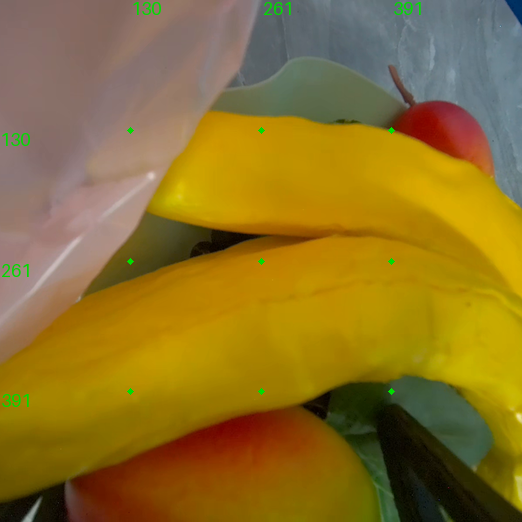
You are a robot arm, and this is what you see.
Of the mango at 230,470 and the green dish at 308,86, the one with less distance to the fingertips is the mango.
